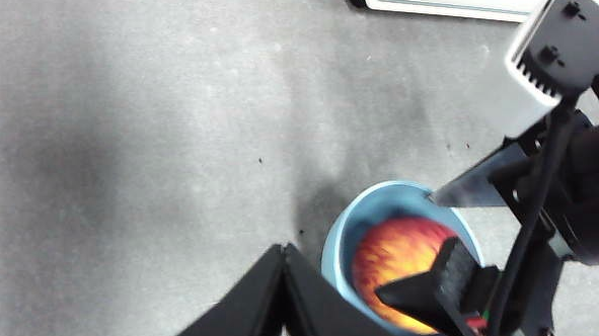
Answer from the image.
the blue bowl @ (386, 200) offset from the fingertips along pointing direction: 7.3 inches
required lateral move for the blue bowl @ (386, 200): right
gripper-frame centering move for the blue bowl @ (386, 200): right by 2.8 inches, down by 2.5 inches
